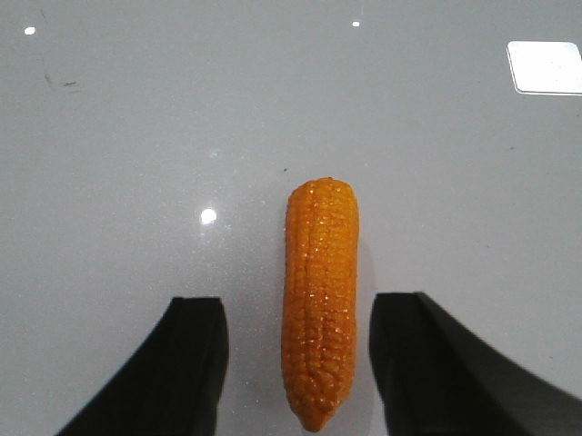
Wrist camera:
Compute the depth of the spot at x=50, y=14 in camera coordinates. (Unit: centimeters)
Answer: It's 42.4 cm away.
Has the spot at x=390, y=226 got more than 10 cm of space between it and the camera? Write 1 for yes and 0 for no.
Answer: 1
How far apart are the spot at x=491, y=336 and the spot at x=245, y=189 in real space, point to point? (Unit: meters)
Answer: Best guess: 0.179 m.
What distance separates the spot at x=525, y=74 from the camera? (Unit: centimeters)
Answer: 36.1 cm, roughly.
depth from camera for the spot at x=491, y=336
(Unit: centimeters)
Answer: Maybe 25.7 cm.
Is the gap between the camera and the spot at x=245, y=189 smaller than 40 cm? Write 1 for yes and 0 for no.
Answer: 1
